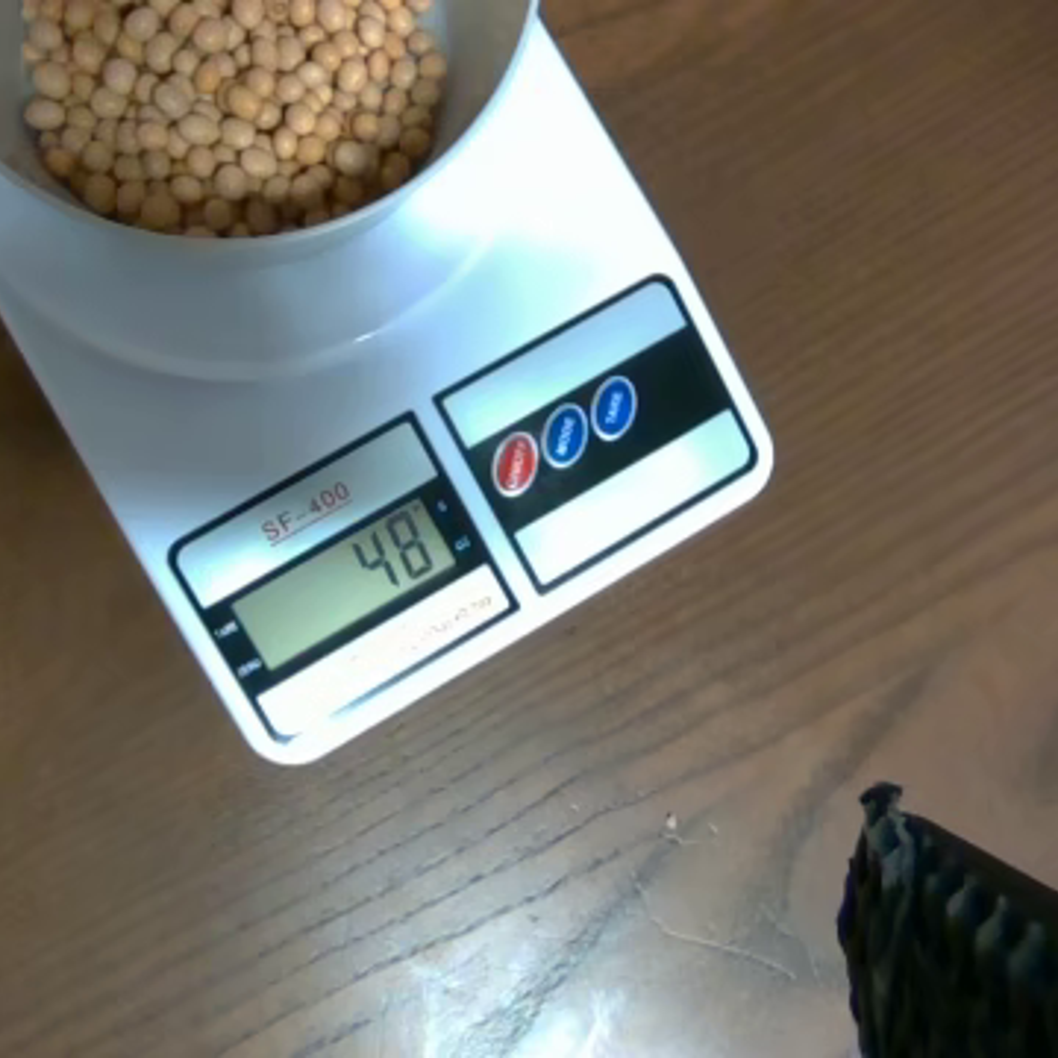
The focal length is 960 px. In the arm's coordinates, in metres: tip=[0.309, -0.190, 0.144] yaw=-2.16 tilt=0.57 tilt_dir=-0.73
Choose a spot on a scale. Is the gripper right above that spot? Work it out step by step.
Scale: at (436, 442)
Spot straight below the gripper: (349, 732)
Error right in the picture ≈ 0.019 m
Error up in the picture ≈ 0.070 m
Picture right, in the arm's axes = (cos(yaw), sin(yaw)) = (cos(-2.16), sin(-2.16)) = (-0.556, -0.831)
Picture up, in the arm's axes = (-sin(yaw), cos(yaw)) = (0.831, -0.556)
Move = error right × picture right + error up × picture up = 0.019 × (-0.556, -0.831) + 0.070 × (0.831, -0.556) = (0.048, -0.055) m
Goal = tip + move = (0.309, -0.190) + (0.048, -0.055) = (0.357, -0.245) m
Length of the move = √(0.048² + (-0.055)²) = 0.073 m
Lined up (within 0.02 m)? 0.073 ≥ 0.02, so no
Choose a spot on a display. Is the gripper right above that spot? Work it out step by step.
Display: at (389, 556)
Spot straight below the gripper: (349, 732)
Error right in the picture ≈ 0.009 m
Error up in the picture ≈ 0.042 m
Picture right, in the arm's axes = (cos(yaw), sin(yaw)) = (cos(-2.16), sin(-2.16)) = (-0.556, -0.831)
Picture up, in the arm's axes = (-sin(yaw), cos(yaw)) = (0.831, -0.556)
Move = error right × picture right + error up × picture up = 0.009 × (-0.556, -0.831) + 0.042 × (0.831, -0.556) = (0.030, -0.031) m
Goal = tip + move = (0.309, -0.190) + (0.030, -0.031) = (0.339, -0.221) m
Length of the move = √(0.030² + (-0.031)²) = 0.043 m
Lined up (within 0.02 m)? 0.043 ≥ 0.02, so no
